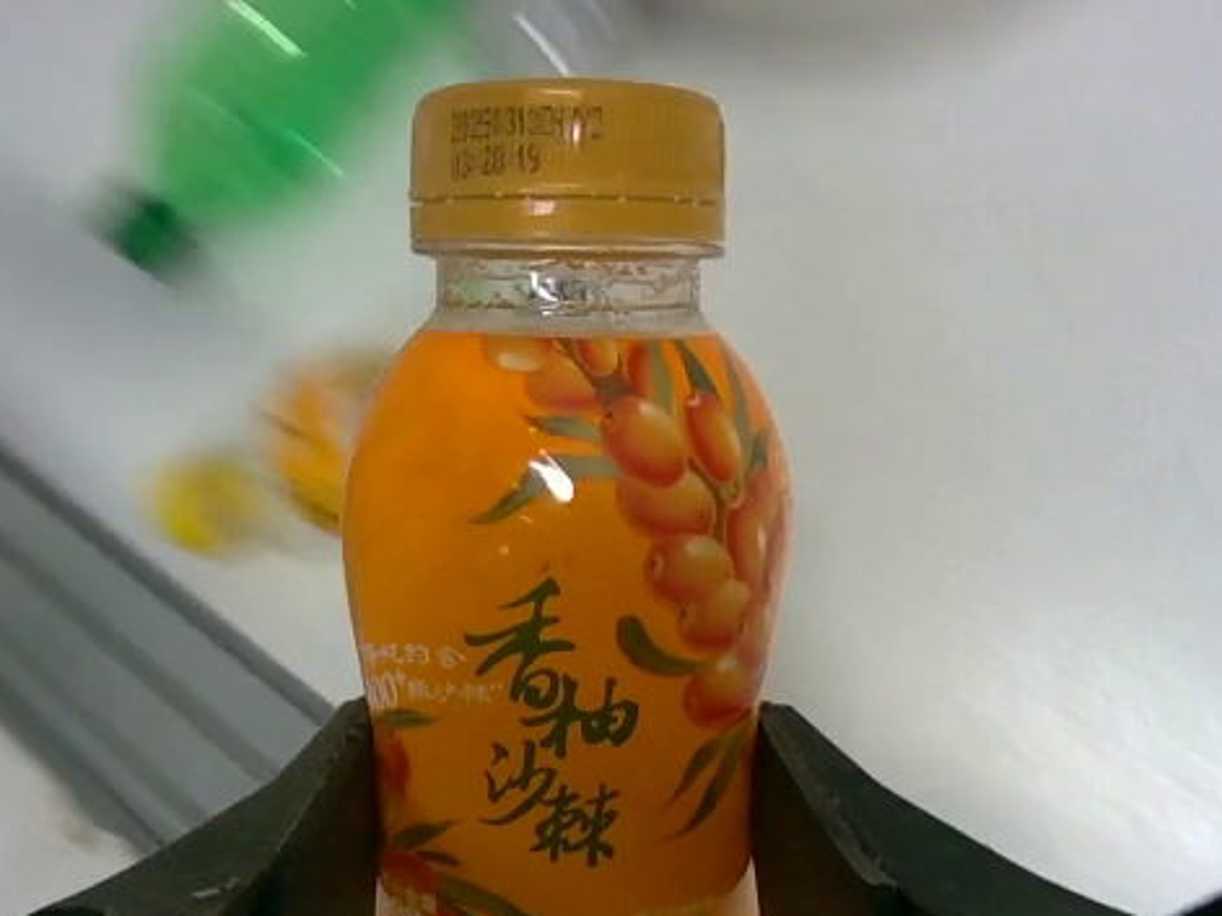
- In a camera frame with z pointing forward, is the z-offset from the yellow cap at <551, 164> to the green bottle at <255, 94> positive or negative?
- Positive
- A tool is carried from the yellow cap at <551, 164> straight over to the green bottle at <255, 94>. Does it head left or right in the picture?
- Left
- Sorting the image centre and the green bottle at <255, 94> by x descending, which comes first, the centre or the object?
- The centre
